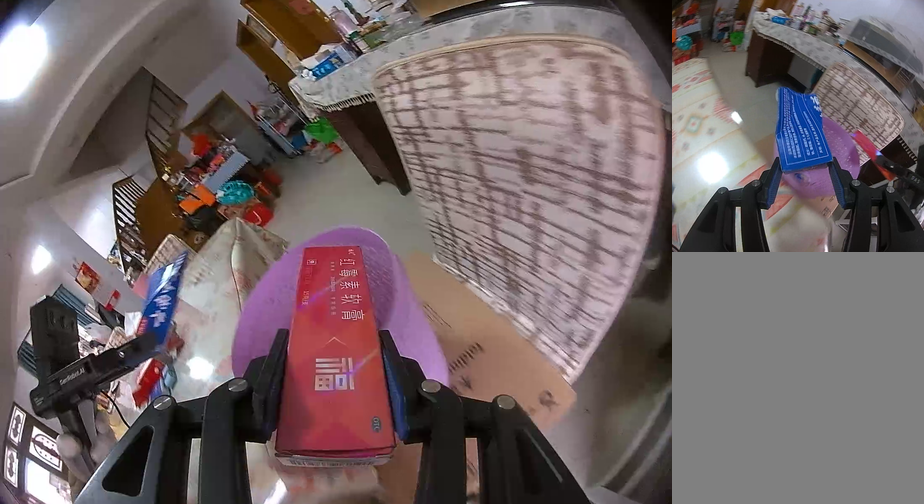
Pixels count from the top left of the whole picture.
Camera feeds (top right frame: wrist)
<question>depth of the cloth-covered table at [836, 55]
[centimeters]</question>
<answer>66.1 centimeters.</answer>
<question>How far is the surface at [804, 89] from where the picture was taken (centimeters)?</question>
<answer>Somewhere near 168.1 centimeters.</answer>
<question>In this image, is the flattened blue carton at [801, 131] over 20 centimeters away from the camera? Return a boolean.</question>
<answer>false</answer>
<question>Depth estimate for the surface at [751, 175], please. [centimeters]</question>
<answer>It's 18.7 centimeters away.</answer>
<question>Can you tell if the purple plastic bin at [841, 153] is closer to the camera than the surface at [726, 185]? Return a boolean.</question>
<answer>false</answer>
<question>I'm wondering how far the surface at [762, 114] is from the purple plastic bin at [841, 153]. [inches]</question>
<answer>42.2 inches or so.</answer>
